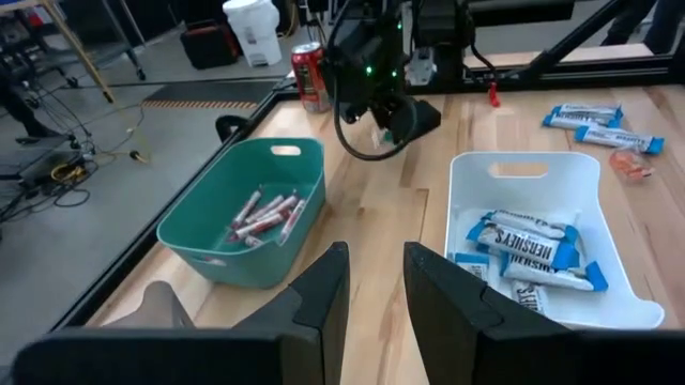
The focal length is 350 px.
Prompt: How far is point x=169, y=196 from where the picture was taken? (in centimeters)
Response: 217.5 cm.

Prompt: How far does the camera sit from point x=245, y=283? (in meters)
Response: 0.379 m.

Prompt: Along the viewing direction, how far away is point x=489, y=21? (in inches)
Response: 34.1 in.

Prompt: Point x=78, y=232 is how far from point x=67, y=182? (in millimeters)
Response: 758 mm.

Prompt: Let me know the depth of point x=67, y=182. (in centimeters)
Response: 256.1 cm.

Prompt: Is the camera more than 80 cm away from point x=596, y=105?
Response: No.

